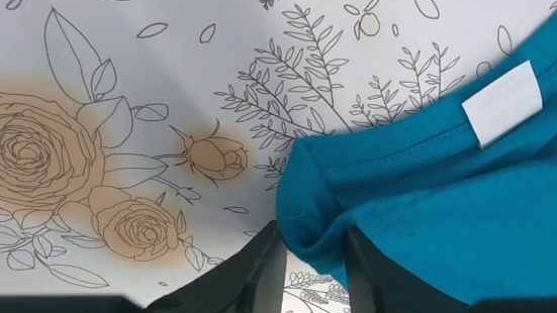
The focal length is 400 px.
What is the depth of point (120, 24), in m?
0.109
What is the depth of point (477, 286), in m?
0.177
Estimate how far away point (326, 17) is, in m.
0.118
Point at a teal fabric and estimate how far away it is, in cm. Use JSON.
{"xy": [538, 214], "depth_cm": 16.5}
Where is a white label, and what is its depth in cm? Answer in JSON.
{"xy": [511, 99], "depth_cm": 14.1}
